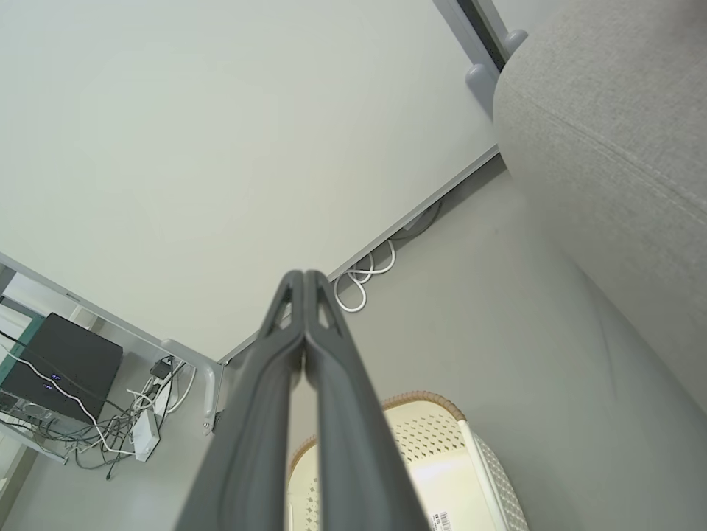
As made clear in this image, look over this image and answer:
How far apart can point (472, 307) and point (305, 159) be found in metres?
0.415

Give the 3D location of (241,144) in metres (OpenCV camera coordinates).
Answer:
(-0.212, -0.228, 0.654)

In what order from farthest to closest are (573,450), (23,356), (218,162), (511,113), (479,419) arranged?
(23,356) > (218,162) > (479,419) > (573,450) > (511,113)

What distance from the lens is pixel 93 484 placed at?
125.2 centimetres

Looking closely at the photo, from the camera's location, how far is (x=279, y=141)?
66.6cm

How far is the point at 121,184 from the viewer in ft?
2.137

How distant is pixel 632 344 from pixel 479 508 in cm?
28.5

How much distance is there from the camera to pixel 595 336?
1.702ft

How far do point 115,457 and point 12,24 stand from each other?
142.7 cm

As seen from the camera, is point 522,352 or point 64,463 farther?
point 64,463

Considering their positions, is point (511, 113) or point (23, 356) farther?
point (23, 356)

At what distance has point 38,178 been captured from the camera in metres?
0.612

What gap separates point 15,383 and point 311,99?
1.753 metres

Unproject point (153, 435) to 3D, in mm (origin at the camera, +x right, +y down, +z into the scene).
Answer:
(-677, 579, 1136)

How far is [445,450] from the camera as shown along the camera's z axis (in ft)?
1.685

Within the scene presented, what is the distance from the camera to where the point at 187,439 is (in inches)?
40.23

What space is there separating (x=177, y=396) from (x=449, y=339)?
1.035 m

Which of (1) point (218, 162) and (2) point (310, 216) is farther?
(2) point (310, 216)

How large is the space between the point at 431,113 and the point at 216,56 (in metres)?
0.399

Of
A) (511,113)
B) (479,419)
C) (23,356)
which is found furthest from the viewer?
(23,356)

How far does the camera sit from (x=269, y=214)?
0.754 m

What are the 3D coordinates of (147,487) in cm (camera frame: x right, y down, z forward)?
(-62.5, 68.2, 101.1)

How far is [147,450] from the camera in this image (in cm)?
110.5
